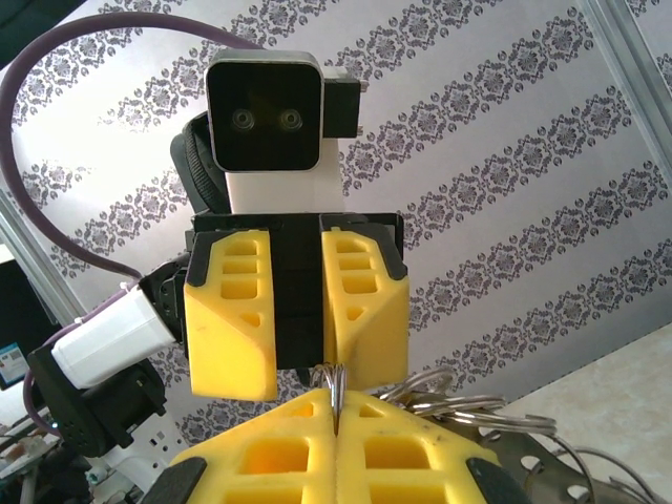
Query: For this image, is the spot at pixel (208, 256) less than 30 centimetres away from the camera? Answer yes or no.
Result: yes
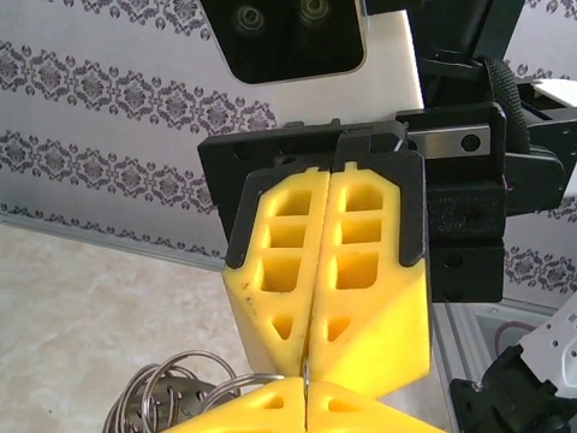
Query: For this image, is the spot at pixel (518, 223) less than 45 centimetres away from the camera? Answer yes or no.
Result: no
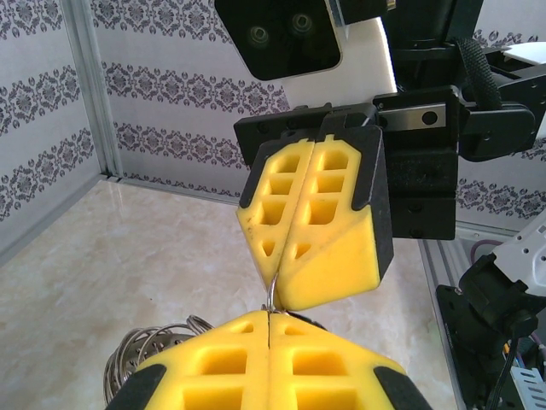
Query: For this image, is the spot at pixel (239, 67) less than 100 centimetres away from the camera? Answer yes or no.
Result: yes
